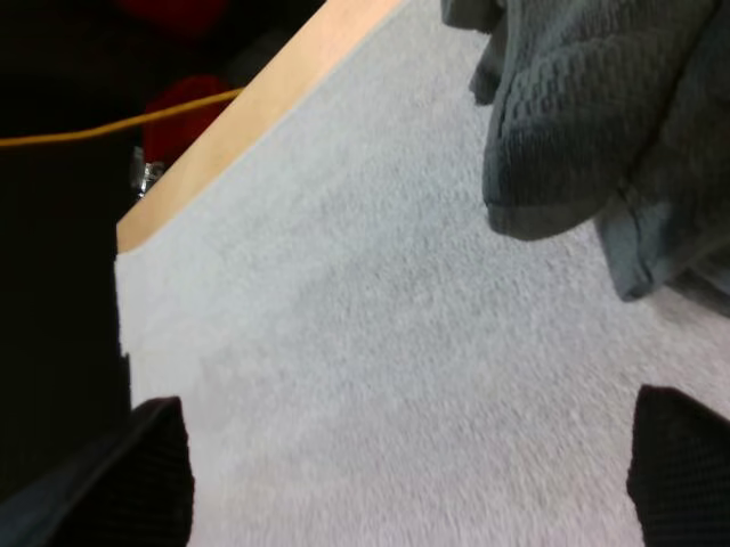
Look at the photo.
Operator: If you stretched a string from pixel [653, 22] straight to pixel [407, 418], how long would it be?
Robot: 9.7 inches
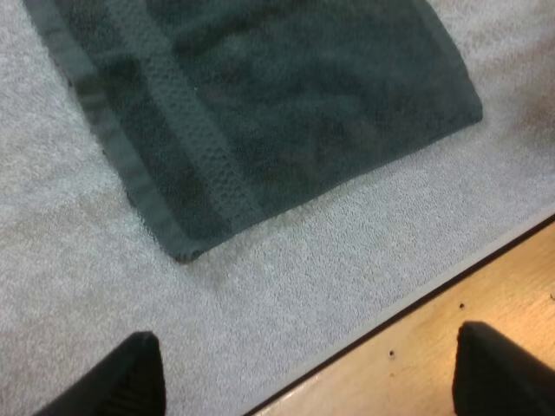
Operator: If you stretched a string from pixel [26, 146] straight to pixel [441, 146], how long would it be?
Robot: 11.7 inches
